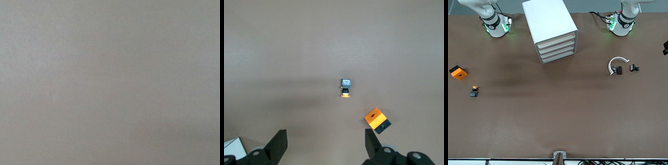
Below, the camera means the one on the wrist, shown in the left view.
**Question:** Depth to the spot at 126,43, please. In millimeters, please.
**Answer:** Roughly 626 mm.

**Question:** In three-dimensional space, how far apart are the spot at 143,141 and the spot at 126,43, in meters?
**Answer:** Roughly 0.184 m.

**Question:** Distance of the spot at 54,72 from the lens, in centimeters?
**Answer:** Roughly 61.9 cm.

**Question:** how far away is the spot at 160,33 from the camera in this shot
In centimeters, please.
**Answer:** Roughly 62.9 cm.

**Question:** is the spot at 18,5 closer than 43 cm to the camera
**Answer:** Nope.

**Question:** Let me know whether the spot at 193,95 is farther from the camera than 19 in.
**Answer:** Yep.

